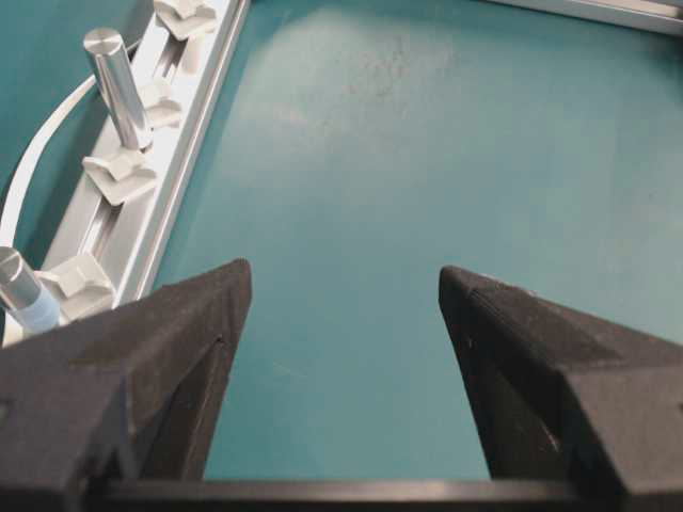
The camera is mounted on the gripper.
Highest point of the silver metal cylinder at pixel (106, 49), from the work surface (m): 0.082
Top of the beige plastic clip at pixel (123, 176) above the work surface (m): 0.039
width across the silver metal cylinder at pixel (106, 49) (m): 0.011
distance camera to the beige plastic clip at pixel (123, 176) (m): 0.239
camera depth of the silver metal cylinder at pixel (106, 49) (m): 0.206
